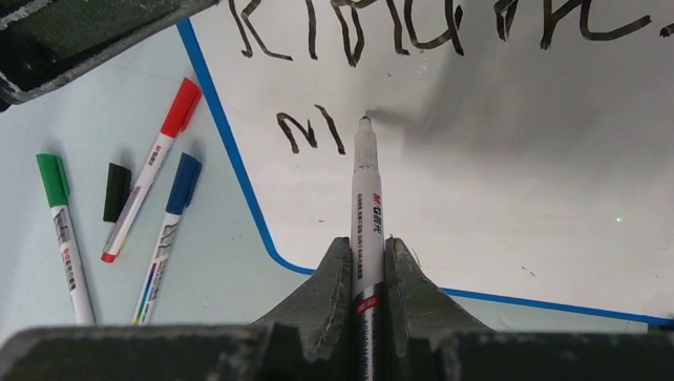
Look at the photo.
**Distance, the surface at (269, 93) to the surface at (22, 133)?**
About 11.1 in

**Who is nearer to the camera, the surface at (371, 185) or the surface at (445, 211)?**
The surface at (371, 185)

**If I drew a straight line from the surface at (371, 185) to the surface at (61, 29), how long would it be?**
About 4.6 in

